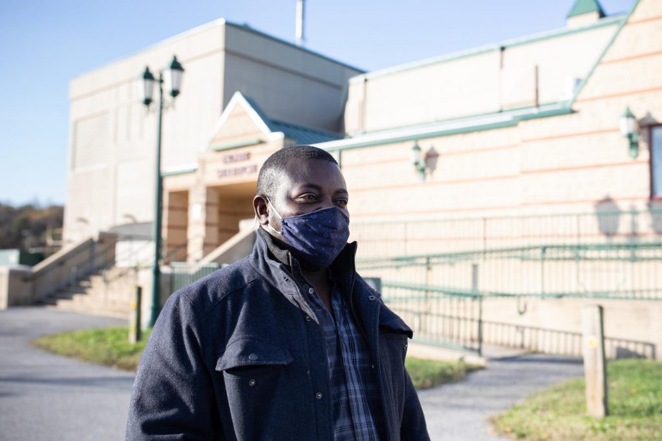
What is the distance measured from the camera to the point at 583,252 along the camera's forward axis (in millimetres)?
13016

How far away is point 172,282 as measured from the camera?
635 inches

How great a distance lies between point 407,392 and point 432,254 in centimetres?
1318

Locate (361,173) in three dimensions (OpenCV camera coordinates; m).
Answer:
(0.93, -1.42, 17.98)

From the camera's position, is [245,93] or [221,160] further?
[245,93]

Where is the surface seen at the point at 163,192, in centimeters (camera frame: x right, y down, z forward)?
(-686, -114, 2434)

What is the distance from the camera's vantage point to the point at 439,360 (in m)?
9.99

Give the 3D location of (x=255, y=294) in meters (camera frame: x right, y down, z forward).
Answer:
(-0.26, 0.26, 2.06)

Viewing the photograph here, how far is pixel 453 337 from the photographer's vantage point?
42.7ft

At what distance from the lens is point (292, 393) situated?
1938 millimetres

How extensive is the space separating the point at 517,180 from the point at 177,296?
13921mm

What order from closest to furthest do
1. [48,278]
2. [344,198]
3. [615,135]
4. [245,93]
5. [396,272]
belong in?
[344,198], [615,135], [396,272], [48,278], [245,93]

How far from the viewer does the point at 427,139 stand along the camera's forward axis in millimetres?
16562

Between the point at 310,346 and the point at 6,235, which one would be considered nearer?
the point at 310,346

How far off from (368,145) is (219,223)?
8.49 metres

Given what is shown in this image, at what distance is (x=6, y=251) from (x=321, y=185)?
27381 mm

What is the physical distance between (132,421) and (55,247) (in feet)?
137

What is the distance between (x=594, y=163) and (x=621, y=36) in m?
2.85

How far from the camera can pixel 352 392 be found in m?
2.10

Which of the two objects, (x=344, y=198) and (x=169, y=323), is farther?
(x=344, y=198)

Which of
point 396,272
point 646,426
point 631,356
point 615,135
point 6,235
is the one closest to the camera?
point 646,426

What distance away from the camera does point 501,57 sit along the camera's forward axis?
22.1 meters

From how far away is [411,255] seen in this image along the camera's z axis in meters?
16.2
